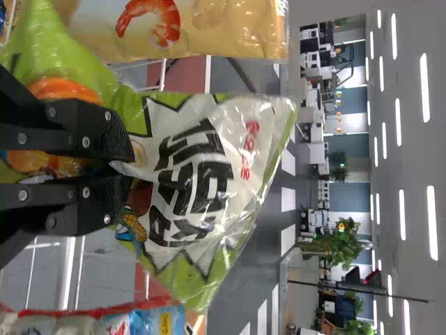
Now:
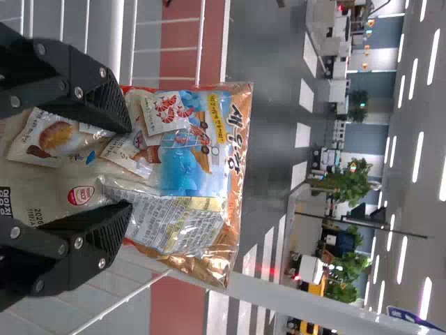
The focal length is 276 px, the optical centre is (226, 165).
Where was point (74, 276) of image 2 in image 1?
on the gripper
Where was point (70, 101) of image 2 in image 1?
on the gripper
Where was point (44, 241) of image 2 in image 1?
on the gripper
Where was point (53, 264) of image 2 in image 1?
on the gripper
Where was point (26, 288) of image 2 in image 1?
on the gripper
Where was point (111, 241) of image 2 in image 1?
on the gripper
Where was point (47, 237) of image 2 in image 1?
on the gripper
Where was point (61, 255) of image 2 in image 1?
on the gripper
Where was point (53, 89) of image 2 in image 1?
on the gripper
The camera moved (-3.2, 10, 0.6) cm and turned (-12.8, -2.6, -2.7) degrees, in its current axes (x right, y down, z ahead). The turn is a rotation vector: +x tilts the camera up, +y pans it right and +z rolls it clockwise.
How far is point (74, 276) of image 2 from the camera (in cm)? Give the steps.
In image 1: it moves with the camera, so can't triangulate
Depth by eye ≈ 12.2 cm
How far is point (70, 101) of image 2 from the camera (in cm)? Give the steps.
In image 1: it moves with the camera, so can't triangulate
Depth by eye ≈ 11.4 cm
